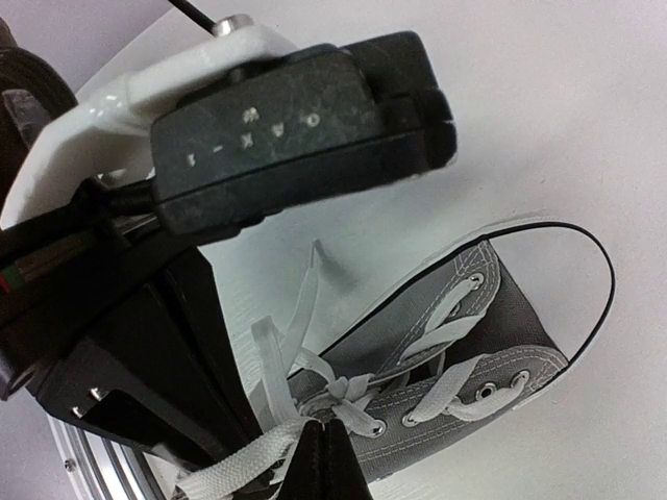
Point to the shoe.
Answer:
[469,401]

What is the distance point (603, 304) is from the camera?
0.132 m

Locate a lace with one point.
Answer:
(235, 464)

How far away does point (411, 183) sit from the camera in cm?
21.6

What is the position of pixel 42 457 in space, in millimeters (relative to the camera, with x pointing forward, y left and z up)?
(229, 272, -199)

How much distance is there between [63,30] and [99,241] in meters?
0.470

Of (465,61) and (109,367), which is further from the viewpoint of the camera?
(465,61)

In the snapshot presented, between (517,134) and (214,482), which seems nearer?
(214,482)

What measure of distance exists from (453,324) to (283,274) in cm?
11.5

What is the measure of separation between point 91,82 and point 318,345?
451mm

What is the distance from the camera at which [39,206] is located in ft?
0.201

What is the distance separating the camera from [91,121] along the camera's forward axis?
0.050m

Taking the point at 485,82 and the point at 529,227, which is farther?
the point at 485,82

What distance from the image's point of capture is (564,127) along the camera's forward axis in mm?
197

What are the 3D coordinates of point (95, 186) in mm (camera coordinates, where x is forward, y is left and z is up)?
(77, 58, 16)

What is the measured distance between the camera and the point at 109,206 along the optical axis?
80 millimetres

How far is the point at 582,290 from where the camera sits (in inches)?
5.30

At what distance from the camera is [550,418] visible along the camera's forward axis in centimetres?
15.7

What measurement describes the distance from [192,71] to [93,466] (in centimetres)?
30.8
